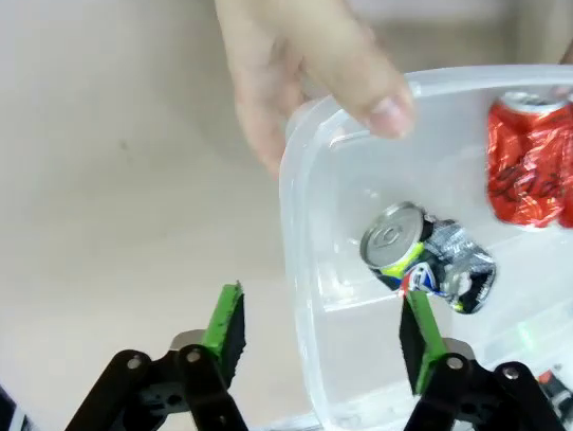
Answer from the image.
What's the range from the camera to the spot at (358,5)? Close to 11.7 in.
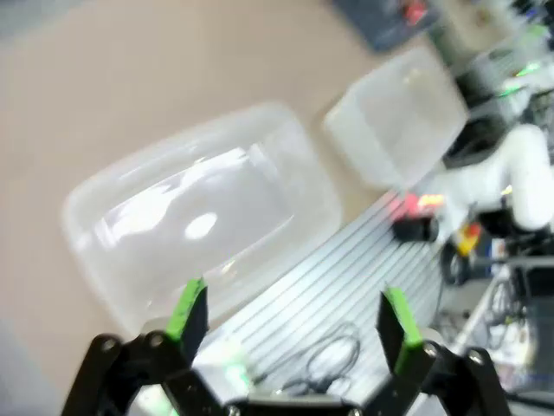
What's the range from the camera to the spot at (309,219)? Close to 21.3 in.
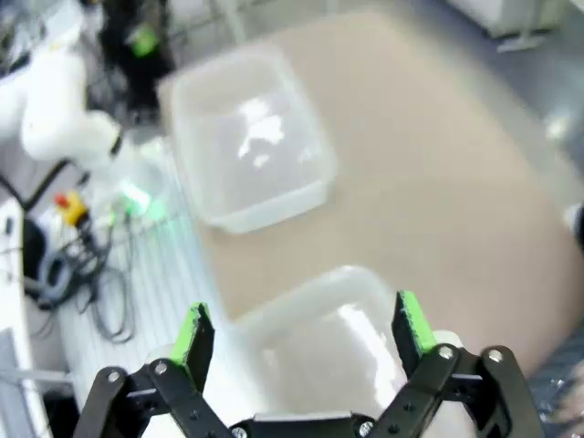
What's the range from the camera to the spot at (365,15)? Close to 29.8 in.
